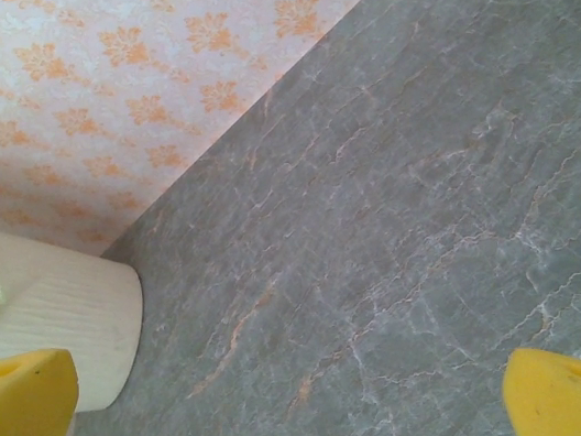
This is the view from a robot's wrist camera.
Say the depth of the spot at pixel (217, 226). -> 52.9 cm
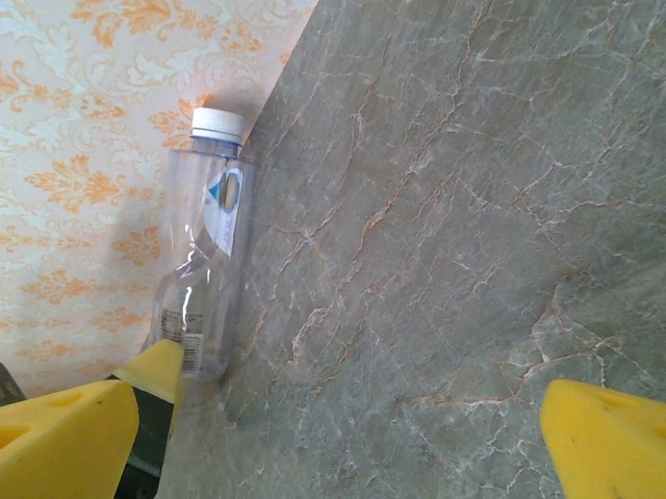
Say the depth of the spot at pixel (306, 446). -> 21.8 cm
